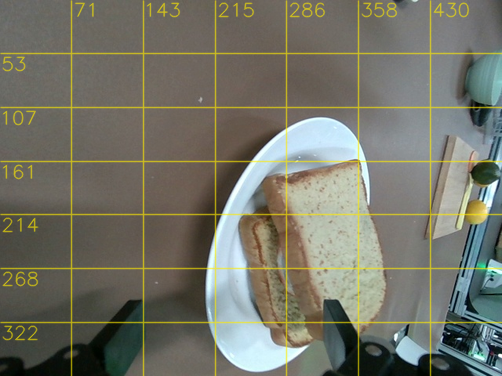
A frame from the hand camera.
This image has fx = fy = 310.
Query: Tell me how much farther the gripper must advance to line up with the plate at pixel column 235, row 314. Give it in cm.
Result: Looks like 5.5 cm.
